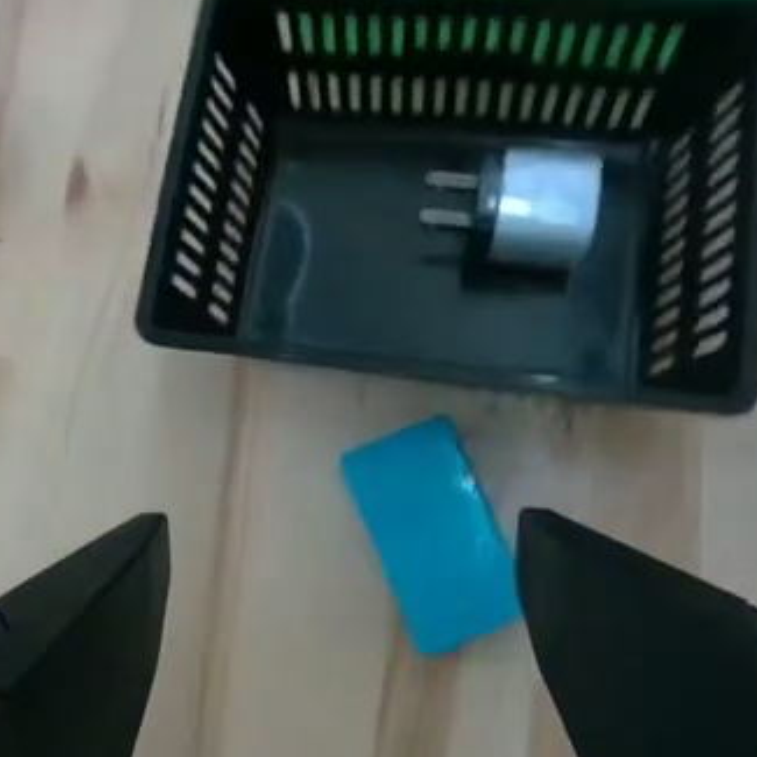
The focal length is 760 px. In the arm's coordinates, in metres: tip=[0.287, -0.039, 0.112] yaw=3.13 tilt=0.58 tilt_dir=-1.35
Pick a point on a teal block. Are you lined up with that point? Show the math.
Teal block: pixel (432, 534)
Going straight down, the gripper lands at: (372, 556)
Offset right in the image ≈ 0.017 m
Offset up in the image ≈ 0.006 m
Image right, in the arm's axes = (cos(yaw), sin(yaw)) = (cos(3.13), sin(3.13)) = (-1.000, 0.012)
Image up, in the arm's axes = (-sin(yaw), cos(yaw)) = (-0.012, -1.000)
Move = offset right * image right + offset up * image up = 0.017 * (-1.000, 0.012) + 0.006 * (-0.012, -1.000) = (-0.017, -0.006) m
New position = tip + move = (0.287, -0.039) + (-0.017, -0.006) = (0.270, -0.045) m
Length of the move = sqrt((-0.017)^2 + (-0.006)^2) = 0.018 m
Lined up (within 0.02 m)? 0.018 < 0.02, so yes
